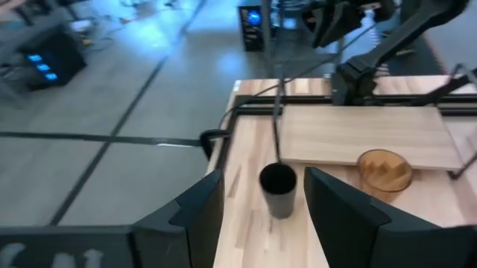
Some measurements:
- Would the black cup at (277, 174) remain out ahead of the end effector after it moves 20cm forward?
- Yes
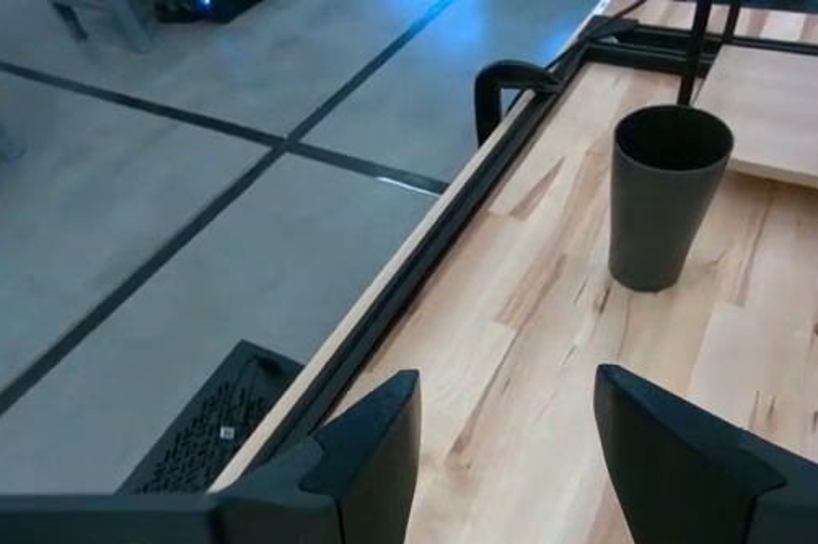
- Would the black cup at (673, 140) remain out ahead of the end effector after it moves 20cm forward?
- Yes
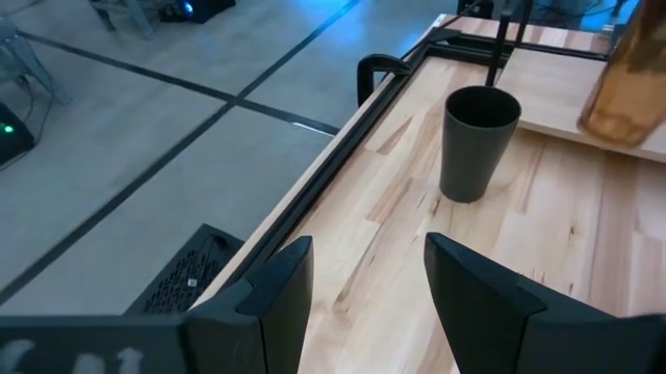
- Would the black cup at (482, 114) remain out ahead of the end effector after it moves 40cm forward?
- No
